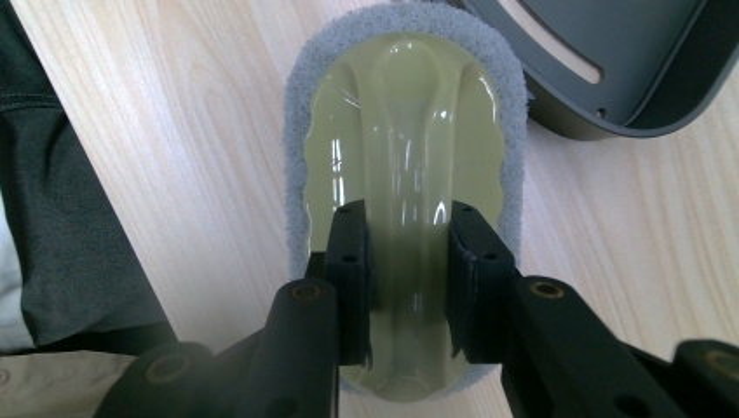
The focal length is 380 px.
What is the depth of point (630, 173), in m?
0.182
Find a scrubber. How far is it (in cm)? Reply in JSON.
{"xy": [406, 91], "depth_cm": 8.9}
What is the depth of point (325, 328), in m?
0.062
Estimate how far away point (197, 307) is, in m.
0.204
